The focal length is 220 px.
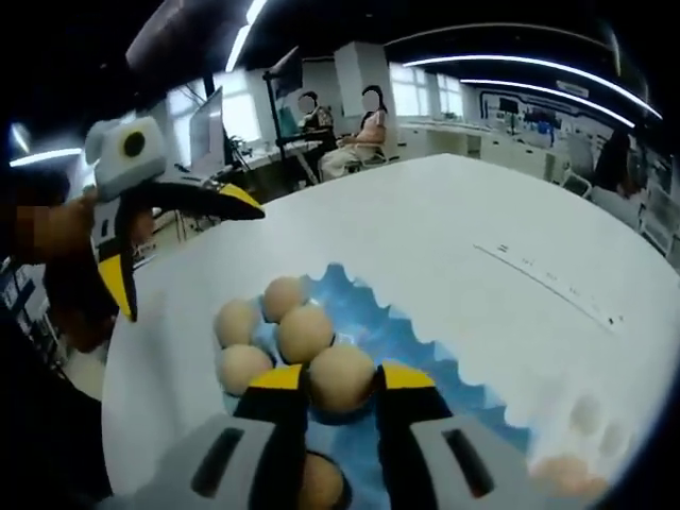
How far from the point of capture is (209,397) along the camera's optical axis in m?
0.147

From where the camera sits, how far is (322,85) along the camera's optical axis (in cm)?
330.8

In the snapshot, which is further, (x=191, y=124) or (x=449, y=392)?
(x=191, y=124)

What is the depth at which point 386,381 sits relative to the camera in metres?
0.087

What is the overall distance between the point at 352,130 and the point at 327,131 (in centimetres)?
189.9

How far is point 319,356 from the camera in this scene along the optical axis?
0.117 m

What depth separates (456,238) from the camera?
290mm

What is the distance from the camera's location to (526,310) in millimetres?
168

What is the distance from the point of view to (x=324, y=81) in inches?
128.68

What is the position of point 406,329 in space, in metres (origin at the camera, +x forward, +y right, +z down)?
(0.154, 0.047, 0.050)

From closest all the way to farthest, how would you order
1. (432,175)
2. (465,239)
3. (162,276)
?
(465,239) < (162,276) < (432,175)

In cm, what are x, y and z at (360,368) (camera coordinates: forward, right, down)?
(10.5, 0.9, 5.4)

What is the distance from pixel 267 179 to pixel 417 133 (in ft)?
6.893

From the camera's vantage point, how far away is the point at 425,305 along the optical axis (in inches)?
8.11

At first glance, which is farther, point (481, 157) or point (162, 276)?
point (481, 157)

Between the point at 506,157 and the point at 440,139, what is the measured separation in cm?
109.6

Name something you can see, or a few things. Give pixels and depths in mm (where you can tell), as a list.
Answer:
- blue egg tray [397,338]: 155 mm
- thin ruler-like strip [553,281]
- blurred egg [558,472]

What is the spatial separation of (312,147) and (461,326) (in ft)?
6.831
